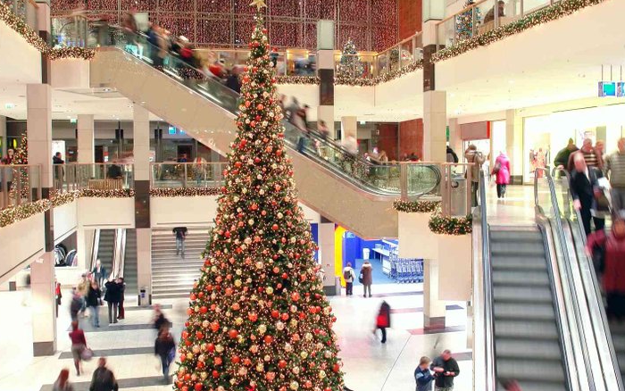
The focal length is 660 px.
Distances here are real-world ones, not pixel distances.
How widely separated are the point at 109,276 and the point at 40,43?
12581 millimetres

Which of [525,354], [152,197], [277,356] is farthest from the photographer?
[152,197]

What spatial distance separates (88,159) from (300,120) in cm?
1345

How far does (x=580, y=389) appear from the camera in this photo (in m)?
7.28

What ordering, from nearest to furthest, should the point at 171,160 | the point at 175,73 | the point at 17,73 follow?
the point at 17,73
the point at 175,73
the point at 171,160

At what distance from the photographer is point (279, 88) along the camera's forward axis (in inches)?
853

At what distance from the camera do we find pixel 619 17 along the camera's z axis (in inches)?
381

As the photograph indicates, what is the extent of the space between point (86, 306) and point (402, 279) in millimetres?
12278

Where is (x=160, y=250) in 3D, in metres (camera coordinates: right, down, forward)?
(-5.89, 2.12, 25.78)

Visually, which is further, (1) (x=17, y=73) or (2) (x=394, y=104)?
(2) (x=394, y=104)

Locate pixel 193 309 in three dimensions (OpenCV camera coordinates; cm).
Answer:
(-183, 175, 1024)

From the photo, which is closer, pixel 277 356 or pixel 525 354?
pixel 525 354

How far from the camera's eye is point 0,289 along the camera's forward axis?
24759 mm

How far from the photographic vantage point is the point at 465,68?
15026mm

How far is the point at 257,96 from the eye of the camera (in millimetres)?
10230

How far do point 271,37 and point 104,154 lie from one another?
37.5 ft

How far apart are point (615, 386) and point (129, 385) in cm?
969

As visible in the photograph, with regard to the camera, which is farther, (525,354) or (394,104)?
(394,104)

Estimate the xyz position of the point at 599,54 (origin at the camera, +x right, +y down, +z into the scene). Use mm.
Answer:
(4848, -2375, 11079)

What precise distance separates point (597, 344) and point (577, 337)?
37 centimetres

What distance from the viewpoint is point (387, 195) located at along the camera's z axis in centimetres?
1472

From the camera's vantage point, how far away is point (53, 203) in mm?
15763

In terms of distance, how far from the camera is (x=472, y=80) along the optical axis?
592 inches
